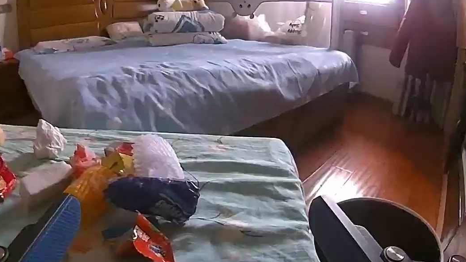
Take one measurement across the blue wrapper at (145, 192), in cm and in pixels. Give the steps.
Actual size ≈ 9.9 cm
Endpoints: (109, 184), (196, 205)
Size in pixels = √((196 − 109)² + (205 − 184)²) = 89 px
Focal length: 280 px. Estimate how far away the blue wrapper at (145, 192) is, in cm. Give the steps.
Depth = focal length × actual size / size in pixels = 280 × 9.9 / 89 = 31.1 cm
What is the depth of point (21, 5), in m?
1.947
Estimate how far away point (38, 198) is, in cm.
30.7
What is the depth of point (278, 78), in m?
1.078
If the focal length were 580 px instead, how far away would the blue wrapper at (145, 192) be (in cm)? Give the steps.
Depth = focal length × actual size / size in pixels = 580 × 9.9 / 89 = 64.5 cm
